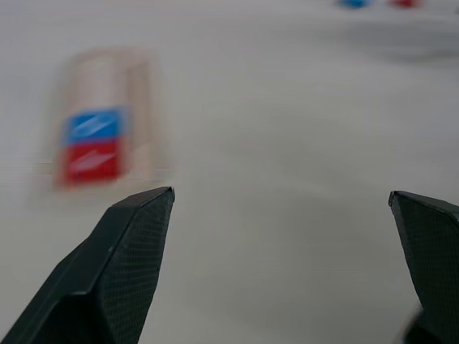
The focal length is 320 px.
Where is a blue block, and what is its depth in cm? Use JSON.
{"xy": [358, 0], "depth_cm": 41.8}
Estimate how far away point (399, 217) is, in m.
0.098
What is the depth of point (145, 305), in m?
0.078
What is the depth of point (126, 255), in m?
0.066
